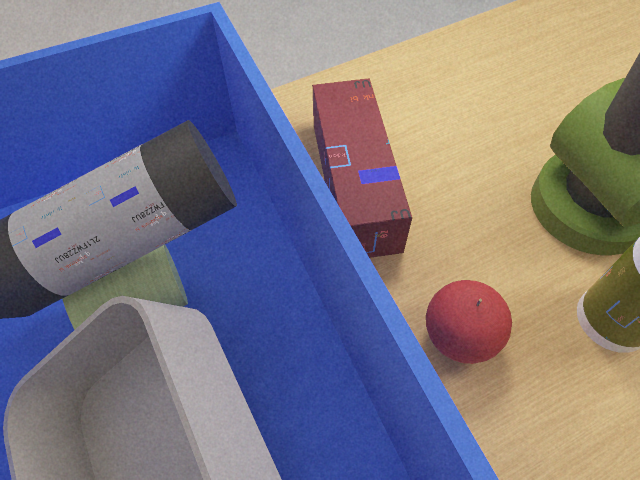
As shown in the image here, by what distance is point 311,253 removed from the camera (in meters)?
0.468

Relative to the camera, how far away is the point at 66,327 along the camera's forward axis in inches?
19.67

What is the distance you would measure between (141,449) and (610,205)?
18.70 inches

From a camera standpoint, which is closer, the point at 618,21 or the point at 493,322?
the point at 493,322

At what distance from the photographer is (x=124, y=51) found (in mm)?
493

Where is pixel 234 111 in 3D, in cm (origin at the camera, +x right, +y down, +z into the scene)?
(-10.2, -15.3, 59.7)

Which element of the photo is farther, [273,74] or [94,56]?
[273,74]

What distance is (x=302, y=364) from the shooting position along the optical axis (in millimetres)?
476

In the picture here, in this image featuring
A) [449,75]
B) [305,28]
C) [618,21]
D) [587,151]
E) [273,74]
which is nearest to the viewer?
[587,151]

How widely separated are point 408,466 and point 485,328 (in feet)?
0.430

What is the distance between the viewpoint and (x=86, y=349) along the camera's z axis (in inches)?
15.71

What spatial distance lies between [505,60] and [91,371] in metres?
0.653

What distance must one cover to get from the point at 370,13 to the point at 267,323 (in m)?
1.696

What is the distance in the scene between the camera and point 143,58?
507 mm

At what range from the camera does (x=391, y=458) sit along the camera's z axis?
431 mm

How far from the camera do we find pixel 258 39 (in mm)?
1816

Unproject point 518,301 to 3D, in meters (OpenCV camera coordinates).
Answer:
(0.203, 0.063, 0.511)
